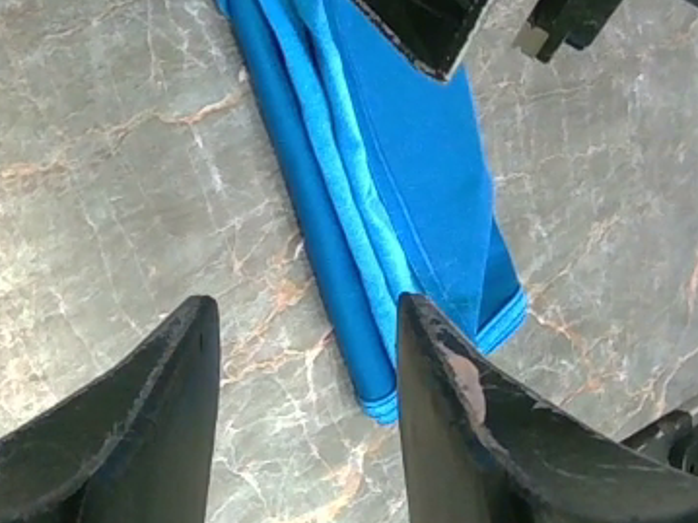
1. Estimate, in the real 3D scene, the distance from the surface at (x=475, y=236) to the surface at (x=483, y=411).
Just about 23.9 cm.
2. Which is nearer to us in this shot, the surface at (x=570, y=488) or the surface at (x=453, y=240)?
The surface at (x=570, y=488) is nearer.
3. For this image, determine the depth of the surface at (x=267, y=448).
Around 30.3 cm.
